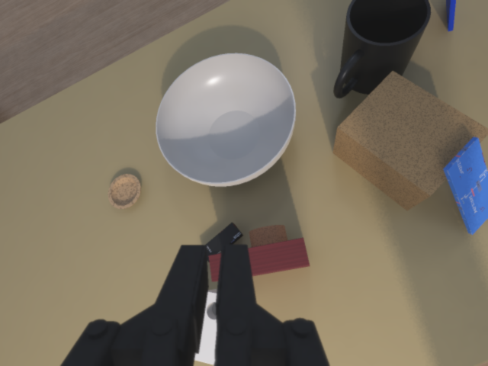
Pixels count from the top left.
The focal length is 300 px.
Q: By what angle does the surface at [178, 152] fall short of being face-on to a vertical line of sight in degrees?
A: 48
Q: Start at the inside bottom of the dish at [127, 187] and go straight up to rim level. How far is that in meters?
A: 0.006
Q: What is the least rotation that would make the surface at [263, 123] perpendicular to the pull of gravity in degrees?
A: 25
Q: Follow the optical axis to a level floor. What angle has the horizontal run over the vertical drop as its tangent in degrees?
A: 20
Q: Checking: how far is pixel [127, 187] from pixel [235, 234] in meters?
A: 0.179
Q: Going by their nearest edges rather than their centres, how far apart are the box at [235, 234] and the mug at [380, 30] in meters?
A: 0.199
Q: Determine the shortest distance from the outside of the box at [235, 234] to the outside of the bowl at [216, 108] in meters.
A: 0.047
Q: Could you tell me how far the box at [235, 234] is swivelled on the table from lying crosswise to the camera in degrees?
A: 39
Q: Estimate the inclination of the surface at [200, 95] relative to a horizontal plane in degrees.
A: 42
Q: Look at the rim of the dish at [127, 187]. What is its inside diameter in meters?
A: 0.042
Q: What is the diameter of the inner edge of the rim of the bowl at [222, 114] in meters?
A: 0.174
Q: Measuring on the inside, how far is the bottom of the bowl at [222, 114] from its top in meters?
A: 0.057
